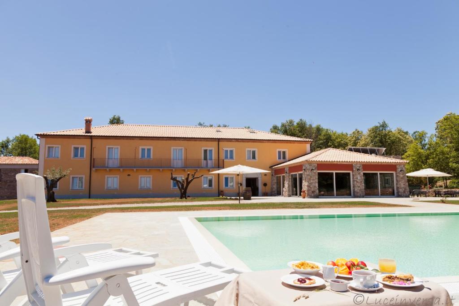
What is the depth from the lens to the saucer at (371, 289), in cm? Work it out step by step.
Edge pixels: (348, 286), (382, 286)
True size across the line of sight ≈ 16.5 cm
Apparent size = 382 - 348 = 34 px
Focal length ≈ 290 px
Distance from the camera = focal length * true size / apparent size = 290 * 16.5 / 34 = 140.7 cm
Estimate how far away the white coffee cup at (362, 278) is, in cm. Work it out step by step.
Edge pixels: (352, 277), (376, 277)
True size across the line of sight ≈ 11.9 cm
Apparent size = 376 - 352 = 24 px
Distance from the camera = focal length * true size / apparent size = 290 * 11.9 / 24 = 143.8 cm
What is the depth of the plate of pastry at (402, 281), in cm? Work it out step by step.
Edge pixels: (377, 280), (422, 280)
True size across the line of sight ≈ 23.4 cm
Apparent size = 422 - 377 = 45 px
Distance from the camera = focal length * true size / apparent size = 290 * 23.4 / 45 = 150.8 cm
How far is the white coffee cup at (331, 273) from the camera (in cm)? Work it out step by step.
Edge pixels: (322, 271), (338, 271)
True size across the line of sight ≈ 8.6 cm
Apparent size = 338 - 322 = 16 px
Distance from the camera = focal length * true size / apparent size = 290 * 8.6 / 16 = 155.9 cm
